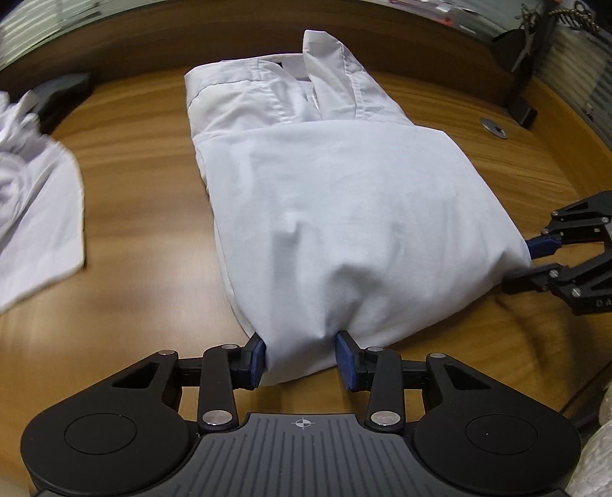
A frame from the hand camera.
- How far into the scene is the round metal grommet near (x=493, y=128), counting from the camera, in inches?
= 14
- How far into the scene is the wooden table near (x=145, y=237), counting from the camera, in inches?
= 7
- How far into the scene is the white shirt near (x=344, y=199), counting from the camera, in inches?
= 6
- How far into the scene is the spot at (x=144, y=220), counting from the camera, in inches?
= 8
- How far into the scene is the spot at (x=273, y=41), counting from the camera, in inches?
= 14
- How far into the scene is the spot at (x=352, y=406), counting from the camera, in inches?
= 6
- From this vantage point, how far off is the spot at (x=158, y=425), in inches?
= 2
